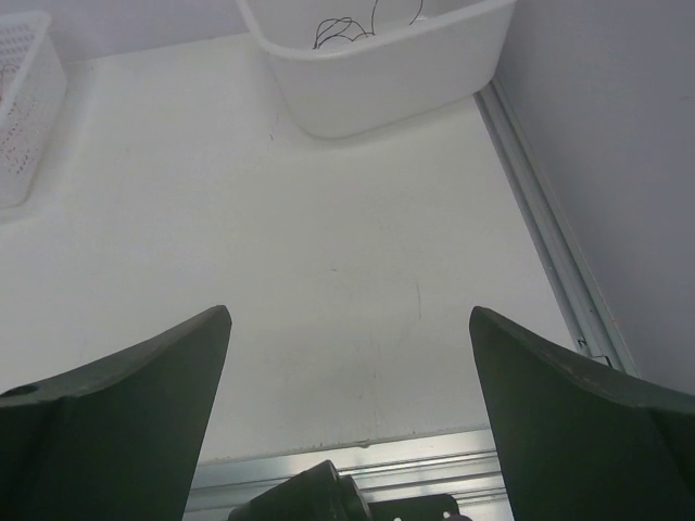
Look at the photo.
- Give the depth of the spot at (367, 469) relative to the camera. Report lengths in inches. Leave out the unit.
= 14.4
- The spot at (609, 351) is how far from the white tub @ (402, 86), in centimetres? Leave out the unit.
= 37.6
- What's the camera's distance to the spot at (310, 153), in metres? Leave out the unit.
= 0.571
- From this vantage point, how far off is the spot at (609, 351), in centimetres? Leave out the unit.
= 40.1
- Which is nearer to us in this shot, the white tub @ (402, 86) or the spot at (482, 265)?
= spot at (482, 265)
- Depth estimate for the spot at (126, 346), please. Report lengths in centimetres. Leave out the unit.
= 45.1
